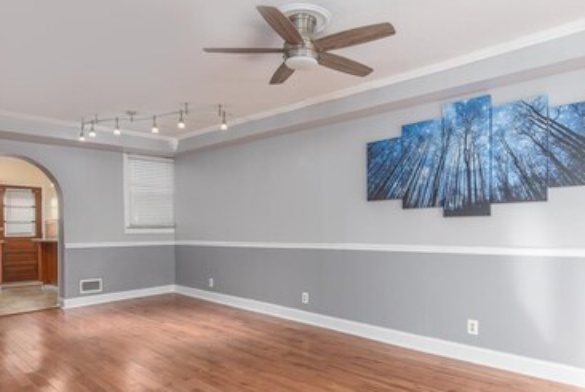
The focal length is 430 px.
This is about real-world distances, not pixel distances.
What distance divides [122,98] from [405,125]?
3.18m

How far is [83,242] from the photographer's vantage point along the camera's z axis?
21.7 ft

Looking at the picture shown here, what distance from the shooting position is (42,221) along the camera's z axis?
9531 mm

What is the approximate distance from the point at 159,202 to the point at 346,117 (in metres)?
4.07

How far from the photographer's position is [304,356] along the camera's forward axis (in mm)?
3980

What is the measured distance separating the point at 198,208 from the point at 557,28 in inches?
213

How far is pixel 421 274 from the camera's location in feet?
13.8

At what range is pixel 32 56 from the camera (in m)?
3.89

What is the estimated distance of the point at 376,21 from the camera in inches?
124

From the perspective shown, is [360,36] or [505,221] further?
[505,221]

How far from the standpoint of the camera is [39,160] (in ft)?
20.6

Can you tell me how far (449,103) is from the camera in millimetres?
4113

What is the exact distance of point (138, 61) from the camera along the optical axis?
157 inches

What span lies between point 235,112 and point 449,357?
150 inches

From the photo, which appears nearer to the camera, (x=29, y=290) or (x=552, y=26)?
(x=552, y=26)

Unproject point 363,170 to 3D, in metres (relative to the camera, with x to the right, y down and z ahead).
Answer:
(0.79, -0.26, 4.78)

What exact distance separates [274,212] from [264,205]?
0.71 feet

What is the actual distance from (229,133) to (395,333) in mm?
3502

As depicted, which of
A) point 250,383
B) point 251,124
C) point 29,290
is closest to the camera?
point 250,383

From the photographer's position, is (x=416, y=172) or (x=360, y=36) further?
(x=416, y=172)

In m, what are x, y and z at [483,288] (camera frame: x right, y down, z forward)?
(1.72, 0.84, 3.74)

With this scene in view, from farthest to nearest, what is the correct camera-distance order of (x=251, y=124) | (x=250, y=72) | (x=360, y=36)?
1. (x=251, y=124)
2. (x=250, y=72)
3. (x=360, y=36)

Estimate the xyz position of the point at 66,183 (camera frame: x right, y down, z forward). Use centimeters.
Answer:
(-337, -16, 652)
